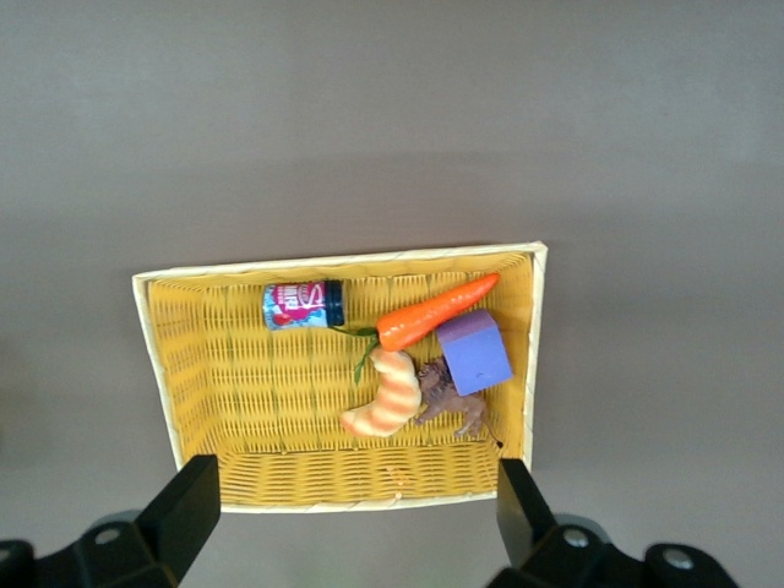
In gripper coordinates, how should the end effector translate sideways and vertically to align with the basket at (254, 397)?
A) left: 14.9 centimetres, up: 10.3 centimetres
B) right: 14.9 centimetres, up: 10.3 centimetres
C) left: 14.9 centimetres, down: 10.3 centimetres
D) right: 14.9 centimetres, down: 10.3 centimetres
C) left: 14.9 centimetres, down: 10.3 centimetres
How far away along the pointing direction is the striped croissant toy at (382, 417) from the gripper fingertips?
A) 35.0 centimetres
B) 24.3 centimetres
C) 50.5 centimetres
A) 35.0 centimetres
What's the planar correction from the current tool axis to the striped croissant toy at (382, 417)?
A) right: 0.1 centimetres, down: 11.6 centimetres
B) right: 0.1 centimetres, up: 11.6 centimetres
A) right: 0.1 centimetres, down: 11.6 centimetres
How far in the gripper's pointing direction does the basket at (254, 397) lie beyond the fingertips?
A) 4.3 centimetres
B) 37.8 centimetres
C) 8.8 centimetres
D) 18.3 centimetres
B) 37.8 centimetres
